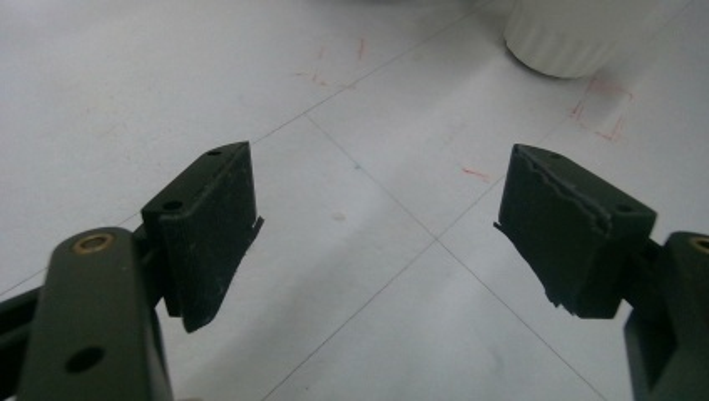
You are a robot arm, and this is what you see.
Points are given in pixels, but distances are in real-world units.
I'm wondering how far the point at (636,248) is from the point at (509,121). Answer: Roughly 13.6 cm.
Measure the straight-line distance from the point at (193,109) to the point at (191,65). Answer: Roughly 3.2 cm.
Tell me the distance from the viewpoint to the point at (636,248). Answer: Roughly 7.2 cm.
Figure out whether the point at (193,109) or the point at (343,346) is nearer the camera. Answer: The point at (343,346).
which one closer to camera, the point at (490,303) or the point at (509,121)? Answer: The point at (490,303).
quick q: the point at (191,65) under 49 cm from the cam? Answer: Yep.
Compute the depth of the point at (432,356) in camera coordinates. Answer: Roughly 13.3 cm.
